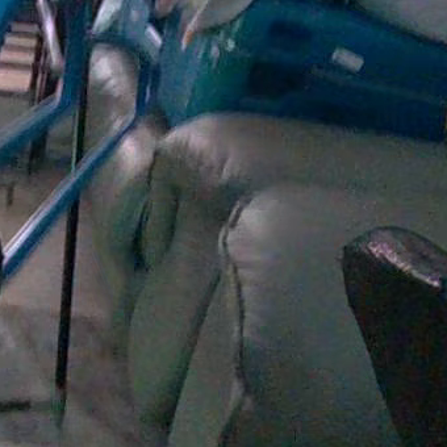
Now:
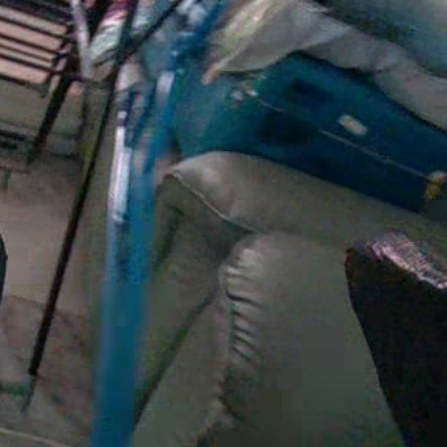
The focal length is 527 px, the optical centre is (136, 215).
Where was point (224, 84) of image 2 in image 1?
[200, 44]
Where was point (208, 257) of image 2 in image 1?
[213, 229]
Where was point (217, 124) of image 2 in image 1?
[200, 85]
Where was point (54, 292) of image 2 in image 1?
[67, 293]
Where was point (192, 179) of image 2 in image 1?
[181, 147]
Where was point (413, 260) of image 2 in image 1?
on the gripper
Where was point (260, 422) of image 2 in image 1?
[286, 397]
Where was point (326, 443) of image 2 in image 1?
[367, 409]
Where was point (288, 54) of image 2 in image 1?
out of view
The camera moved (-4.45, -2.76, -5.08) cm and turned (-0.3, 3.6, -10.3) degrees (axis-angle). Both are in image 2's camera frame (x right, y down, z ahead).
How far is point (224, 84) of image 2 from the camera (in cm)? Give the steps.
Match in image 1: (200, 44)
Lens distortion: small
Corrected for the turn = (200, 44) rotated by (0.3, -3.6, 10.3) degrees = (196, 53)
Disparity in y = 53 − 84 = -31 px
Pixels from centre = 53 − 215 = -162 px
Depth = (focal length × move down − pixels from centre × move ahead) / disparity = (527 × (-2.76) − (-162) × (-5.08)) / (-31) = (-1454.52 − 822.96) / (-31) = -2277.48 / (-31) = 73.5 cm
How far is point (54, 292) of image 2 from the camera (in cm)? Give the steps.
Match in image 1: (67, 293)
Lens distortion: small
Corrected for the turn = (67, 293) rotated by (0.3, -3.6, 10.3) degrees = (20, 274)
Disparity in x = 20 − 54 = -34 px
Pixels from centre = 20 − 136 = -116 px
Depth = (focal length × move right − pixels from centre × move ahead) / disparity = (527 × (-4.45) − (-116) × (-5.08)) / (-34) = (-2345.15 − 589.28) / (-34) = -2934.43 / (-34) = 86.3 cm
